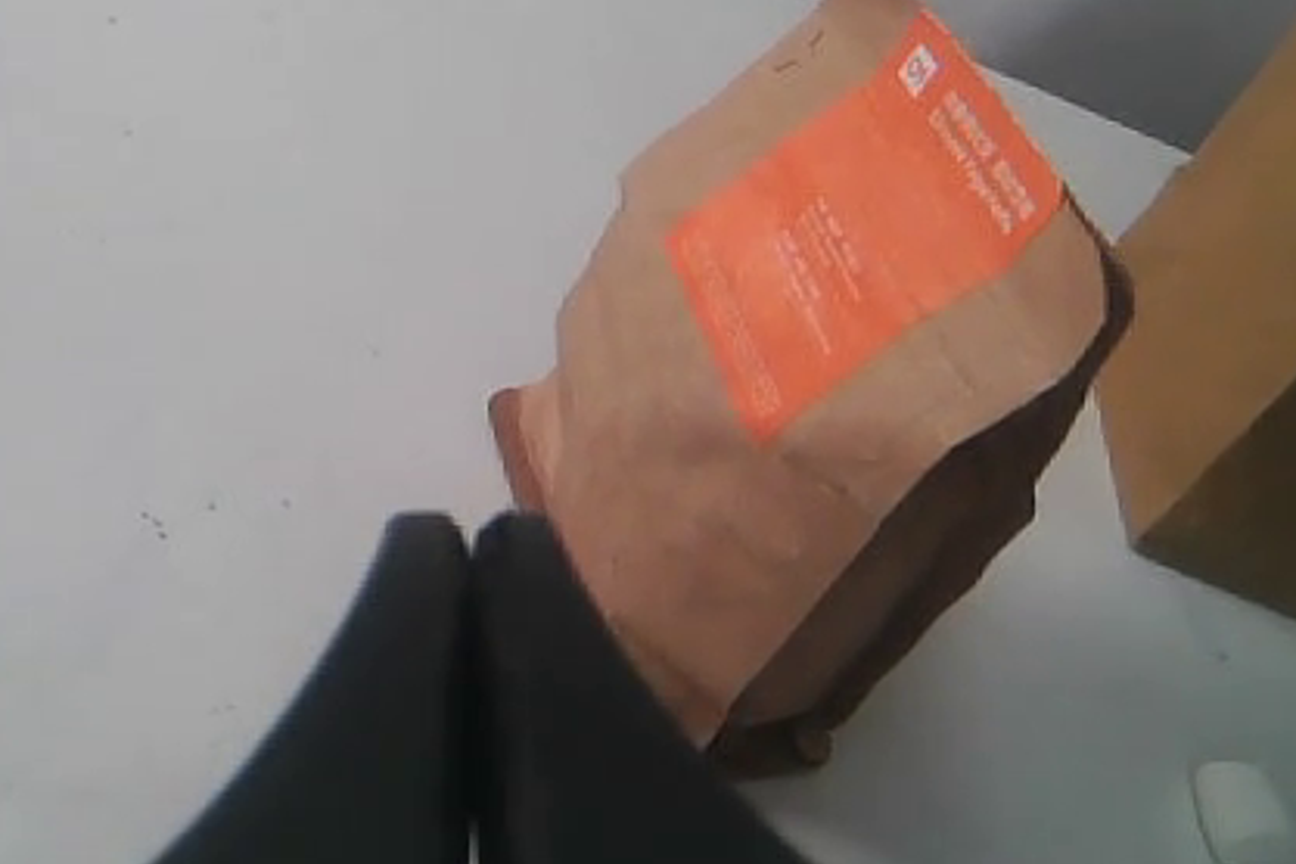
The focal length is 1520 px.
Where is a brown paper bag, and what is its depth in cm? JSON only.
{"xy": [843, 315], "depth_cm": 33.5}
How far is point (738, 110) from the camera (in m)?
0.39
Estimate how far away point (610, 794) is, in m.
0.08
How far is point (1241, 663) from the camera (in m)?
0.50
